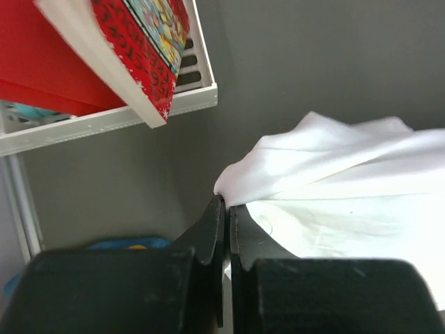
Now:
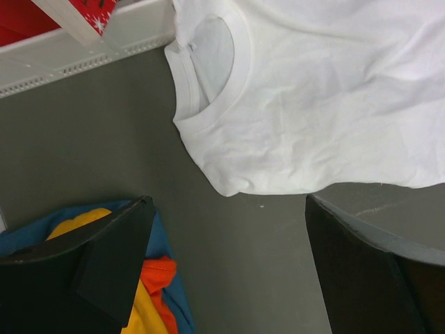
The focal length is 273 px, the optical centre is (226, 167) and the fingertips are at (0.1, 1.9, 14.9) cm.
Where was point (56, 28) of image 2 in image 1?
[124, 105]
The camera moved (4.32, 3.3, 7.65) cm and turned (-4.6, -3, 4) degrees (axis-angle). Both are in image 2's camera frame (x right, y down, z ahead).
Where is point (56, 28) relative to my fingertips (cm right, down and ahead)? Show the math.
In image 1: (124, 105)
Lens distortion: small
With the camera's turn undone = (124, 105) rotated by (4.6, 3, -4) degrees = (133, 90)
Disparity in x = 133 − 56 = 77 px
Pixels from centre = 133 − 226 = -93 px
Depth = (focal length × move right − pixels from centre × move ahead) / disparity = (273 × 4.32 − (-93) × 7.65) / 77 = (1179.36 − (-711.45)) / 77 = 1890.81 / 77 = 24.6 cm
Right of the camera ≈ -15.6 cm
Down from the camera ≈ -12.8 cm
From the fingertips = (right, down, depth) − fingertips = (-15.6, -12.8, 24.6) − (0.1, 1.9, 14.9) = (-15.7, -14.7, 9.7) cm
Between the fingers? no
